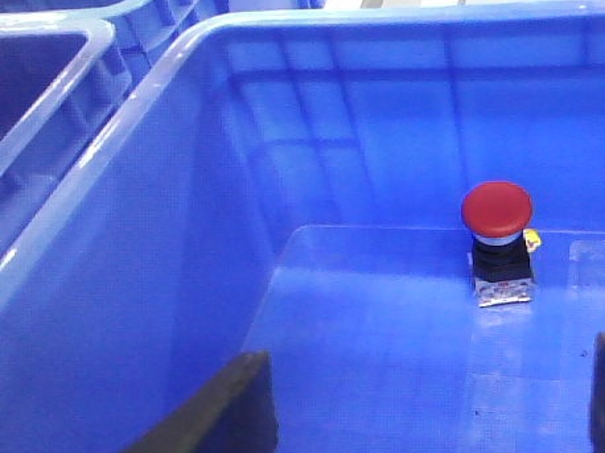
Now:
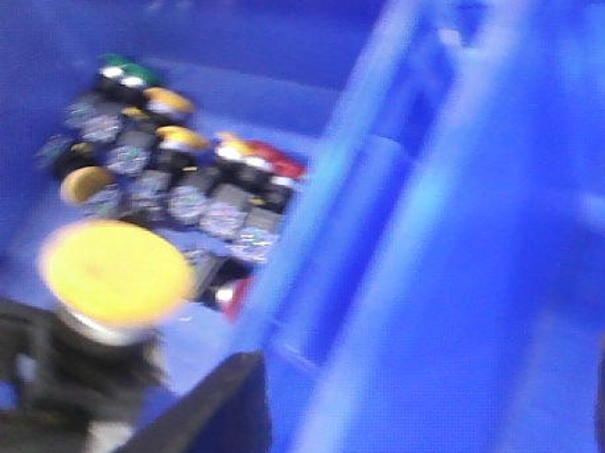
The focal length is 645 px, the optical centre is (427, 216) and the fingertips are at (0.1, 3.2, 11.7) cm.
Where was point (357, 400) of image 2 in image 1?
out of view
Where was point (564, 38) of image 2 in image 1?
[228, 113]
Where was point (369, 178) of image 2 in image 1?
[21, 208]
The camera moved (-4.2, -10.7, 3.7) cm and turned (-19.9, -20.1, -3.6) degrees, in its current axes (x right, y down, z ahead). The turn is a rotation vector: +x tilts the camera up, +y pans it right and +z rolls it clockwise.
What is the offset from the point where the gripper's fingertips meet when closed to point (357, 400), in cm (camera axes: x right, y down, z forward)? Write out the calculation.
Same point in image 1: out of view, so can't triangulate
Depth by eye: about 21.9 cm
Right of the camera = (x - centre x) * depth / focal length = (357 - 427) * 21.9 / 645 = -2.4 cm
Down from the camera = (y - centre y) * depth / focal length = (400 - 216) * 21.9 / 645 = 6.2 cm
From the fingertips = (right, down, depth) - fingertips = (-2.4, 6.2, 21.9) - (0.1, 3.2, 11.7) = (-2.5, 3.0, 10.2) cm
Between the fingers? no
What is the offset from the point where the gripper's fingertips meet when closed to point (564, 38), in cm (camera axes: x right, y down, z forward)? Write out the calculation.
Same point in image 1: (228, 113)
Lens distortion: small
Corrected for the turn = (228, 113) rotated by (19.9, 20.1, 3.6) degrees = (467, -139)
Disparity in y = -139 - 38 = -177 px
Pixels from centre = -139 - 216 = -355 px
Depth = (focal length * move down - pixels from centre * move ahead) / disparity = (645 * (-10.7) - (-355) * 3.7) / (-177) = (-6901.5 - (-1313.5)) / (-177) = -5588 / (-177) = 31.6 cm
Right of the camera = (x - centre x) * depth / focal length = (564 - 427) * 31.6 / 645 = 6.7 cm
Down from the camera = (y - centre y) * depth / focal length = (38 - 216) * 31.6 / 645 = -8.7 cm
From the fingertips = (right, down, depth) - fingertips = (6.7, -8.7, 31.6) - (0.1, 3.2, 11.7) = (6.6, -11.9, 19.9) cm
Between the fingers? no
